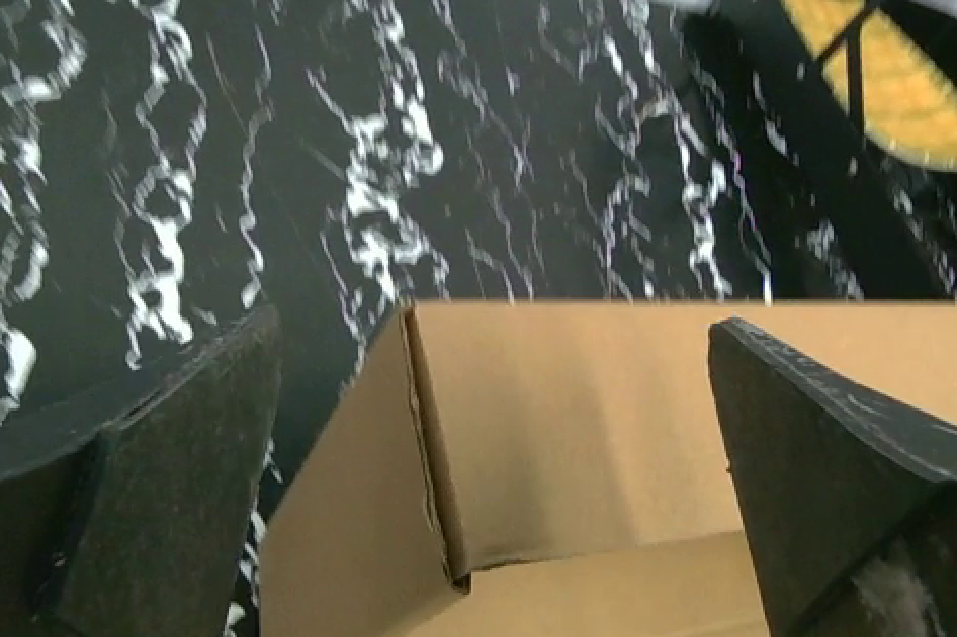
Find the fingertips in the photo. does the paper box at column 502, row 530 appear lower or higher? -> lower
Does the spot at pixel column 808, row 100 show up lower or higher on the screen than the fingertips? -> higher
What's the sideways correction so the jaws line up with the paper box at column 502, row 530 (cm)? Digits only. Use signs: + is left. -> -0.1
